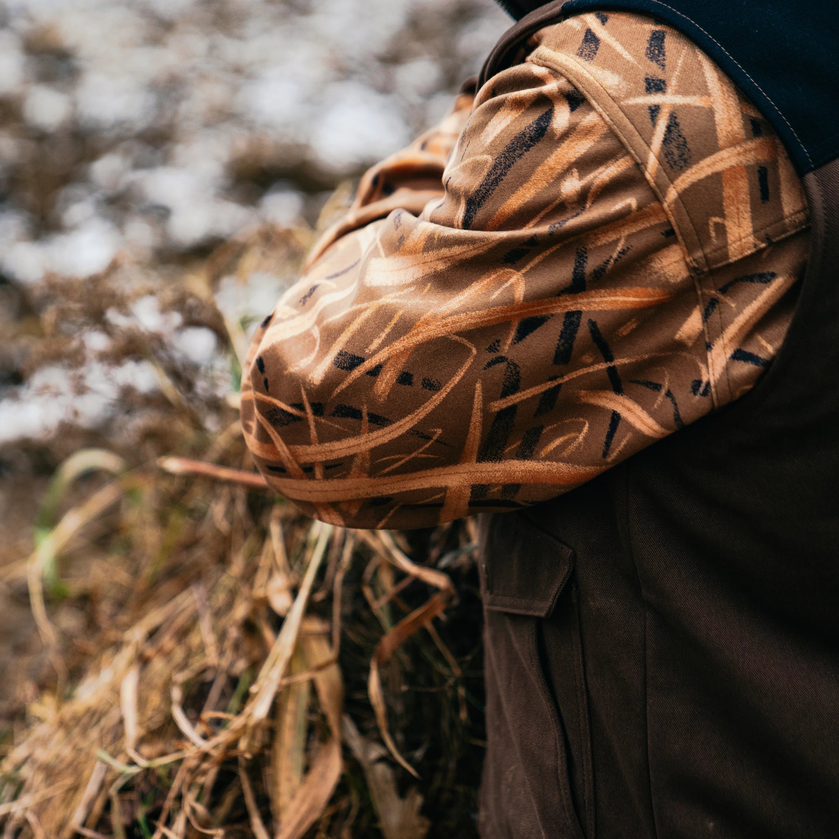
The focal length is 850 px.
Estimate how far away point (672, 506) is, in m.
0.531
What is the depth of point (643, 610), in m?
0.556
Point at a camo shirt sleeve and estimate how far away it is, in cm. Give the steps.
Pixel: (531, 286)
Edges: (271, 483), (757, 118)
Size in the image = sqrt((757 - 271)^2 + (483 - 118)^2) = 608 px
Physical size: about 35.6 cm
Distance = focal length * physical size / size in the image = 850 * 35.6 / 608 = 49.8 cm
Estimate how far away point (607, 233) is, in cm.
47.5
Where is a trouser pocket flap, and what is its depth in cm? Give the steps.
Pixel: (521, 565)
Edges: (495, 515), (547, 615)
Size in the image = sqrt((547 - 495)^2 + (615 - 515)^2) = 113 px
Physical size: about 8.2 cm
Distance = focal length * physical size / size in the image = 850 * 8.2 / 113 = 61.7 cm
